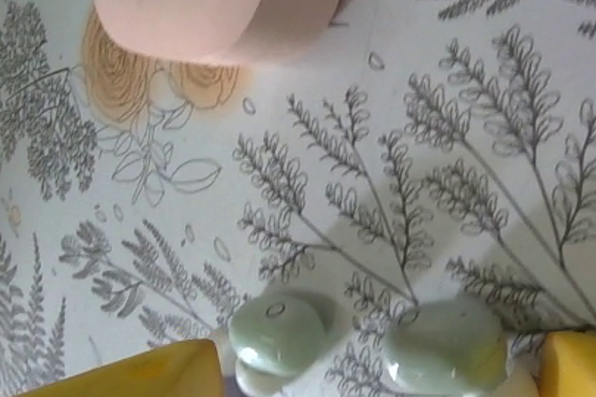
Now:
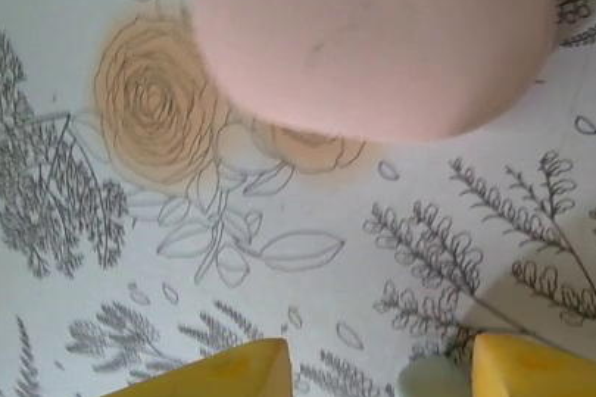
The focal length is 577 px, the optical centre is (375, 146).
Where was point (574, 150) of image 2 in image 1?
[368, 84]
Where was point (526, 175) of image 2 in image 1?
[336, 107]
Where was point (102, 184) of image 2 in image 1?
[84, 123]
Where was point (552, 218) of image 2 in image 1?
[353, 145]
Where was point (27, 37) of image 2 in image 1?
[48, 9]
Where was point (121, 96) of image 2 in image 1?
[97, 52]
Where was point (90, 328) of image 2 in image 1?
[72, 242]
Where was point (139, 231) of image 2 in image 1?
[102, 161]
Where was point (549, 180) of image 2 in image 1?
[351, 110]
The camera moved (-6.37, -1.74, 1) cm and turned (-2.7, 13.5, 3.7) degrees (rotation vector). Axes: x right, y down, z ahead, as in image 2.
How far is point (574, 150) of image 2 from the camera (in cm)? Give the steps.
Match in image 1: (368, 84)
Lens distortion: small
Corrected for the turn = (368, 84) rotated by (2.7, -13.5, -3.7) degrees = (224, 59)
Shift in x = 224 - 574 = -350 px
Pixels from centre = 224 - 375 = -151 px
Depth = (focal length * move right - pixels from centre * move ahead) / shift = (577 * (-6.37) - (-151) * 1) / (-350) = (-3675.49 - (-151)) / (-350) = -3524.49 / (-350) = 10.1 cm
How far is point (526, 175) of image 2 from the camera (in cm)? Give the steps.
Match in image 1: (336, 107)
Lens distortion: small
Corrected for the turn = (336, 107) rotated by (2.7, -13.5, -3.7) degrees = (191, 84)
Shift in x = 191 - 526 = -335 px
Pixels from centre = 191 - 375 = -184 px
Depth = (focal length * move right - pixels from centre * move ahead) / shift = (577 * (-6.37) - (-184) * 1) / (-335) = (-3675.49 - (-184)) / (-335) = -3491.49 / (-335) = 10.4 cm
